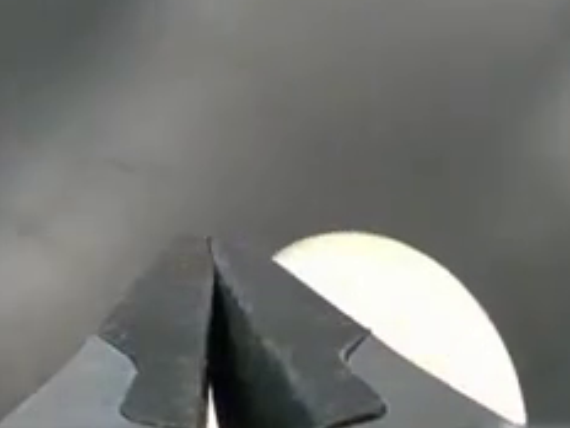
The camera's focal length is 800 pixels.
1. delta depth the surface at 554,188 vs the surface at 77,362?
About 24.3 cm.
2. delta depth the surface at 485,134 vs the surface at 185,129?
About 5.6 cm.
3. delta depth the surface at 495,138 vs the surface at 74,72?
About 7.1 cm.
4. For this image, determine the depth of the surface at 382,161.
About 27.8 cm.
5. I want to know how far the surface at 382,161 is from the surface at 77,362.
About 21.8 cm.
